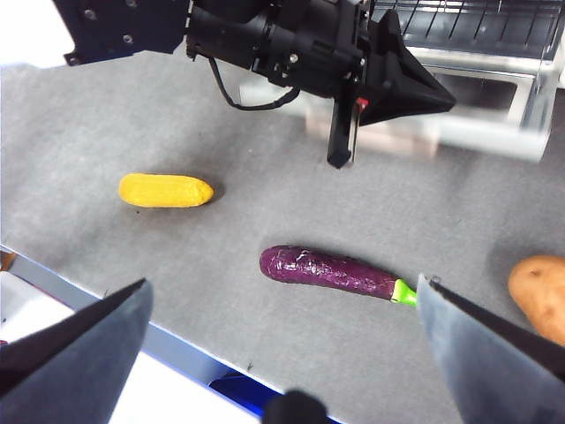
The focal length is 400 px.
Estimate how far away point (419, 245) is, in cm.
41.4
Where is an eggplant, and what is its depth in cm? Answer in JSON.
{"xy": [287, 264], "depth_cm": 40.6}
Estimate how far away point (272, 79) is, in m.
0.272
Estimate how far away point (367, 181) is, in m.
0.463
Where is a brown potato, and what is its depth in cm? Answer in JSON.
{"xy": [536, 280], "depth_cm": 32.5}
